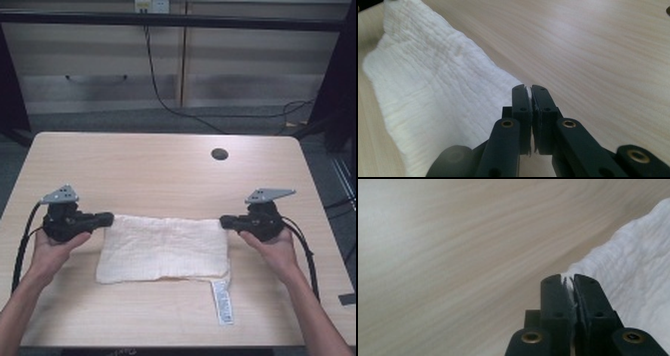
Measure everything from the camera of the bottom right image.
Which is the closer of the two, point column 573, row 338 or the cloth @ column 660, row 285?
Going with point column 573, row 338.
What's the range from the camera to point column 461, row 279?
Maybe 21.4cm.
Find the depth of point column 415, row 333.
17.6cm or so.
